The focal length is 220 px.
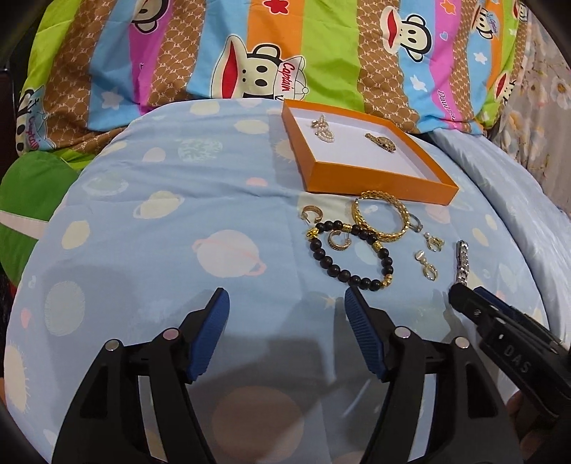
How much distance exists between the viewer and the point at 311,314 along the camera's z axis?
12.7cm

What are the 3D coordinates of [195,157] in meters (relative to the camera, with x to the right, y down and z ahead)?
(-0.095, -0.079, 0.212)

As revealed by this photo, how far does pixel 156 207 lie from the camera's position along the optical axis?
0.534 feet

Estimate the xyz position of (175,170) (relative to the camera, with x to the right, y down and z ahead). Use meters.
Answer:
(-0.110, -0.062, 0.196)

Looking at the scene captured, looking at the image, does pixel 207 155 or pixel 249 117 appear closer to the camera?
pixel 207 155

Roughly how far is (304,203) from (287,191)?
0.021 meters

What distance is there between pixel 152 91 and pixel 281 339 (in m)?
0.556

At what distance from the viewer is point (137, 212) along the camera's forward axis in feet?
0.511

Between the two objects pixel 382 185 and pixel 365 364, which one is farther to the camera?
pixel 382 185

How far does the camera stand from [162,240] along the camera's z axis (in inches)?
5.68

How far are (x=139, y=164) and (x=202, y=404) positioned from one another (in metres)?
0.231

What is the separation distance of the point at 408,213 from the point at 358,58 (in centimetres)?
45.8

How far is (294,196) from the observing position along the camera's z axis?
19.2 centimetres

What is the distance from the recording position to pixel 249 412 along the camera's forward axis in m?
0.084

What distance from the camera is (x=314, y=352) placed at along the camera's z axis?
111 mm

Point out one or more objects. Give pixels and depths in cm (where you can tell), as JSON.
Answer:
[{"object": "orange tray", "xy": [377, 180], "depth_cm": 20.0}, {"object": "striped cartoon-print quilt", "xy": [249, 53], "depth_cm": 34.6}, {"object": "gold bangle", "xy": [405, 213]}, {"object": "black bead bracelet", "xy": [387, 261]}, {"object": "bedspread", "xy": [161, 232], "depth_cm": 14.8}]

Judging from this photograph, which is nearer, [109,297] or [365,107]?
[109,297]

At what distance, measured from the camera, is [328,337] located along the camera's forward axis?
0.388 feet
